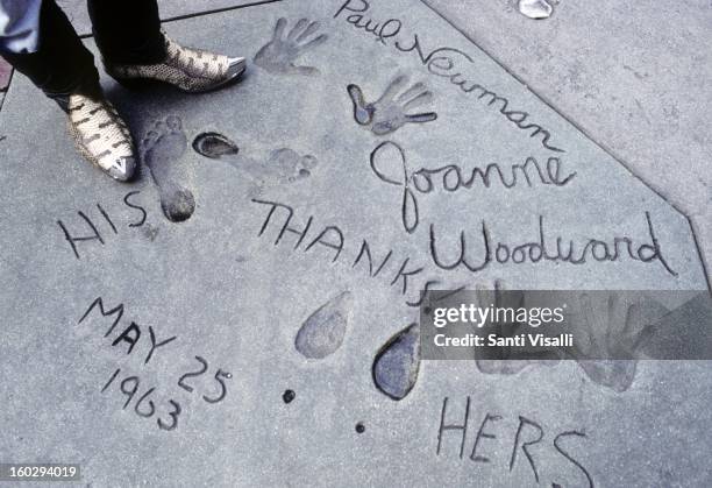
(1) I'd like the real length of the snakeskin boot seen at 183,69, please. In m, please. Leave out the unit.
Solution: 0.29
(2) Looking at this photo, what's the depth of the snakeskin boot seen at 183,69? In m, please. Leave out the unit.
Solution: 1.86
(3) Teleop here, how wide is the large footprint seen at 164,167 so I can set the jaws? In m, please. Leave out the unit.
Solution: 0.08
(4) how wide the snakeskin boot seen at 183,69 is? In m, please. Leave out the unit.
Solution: 0.10
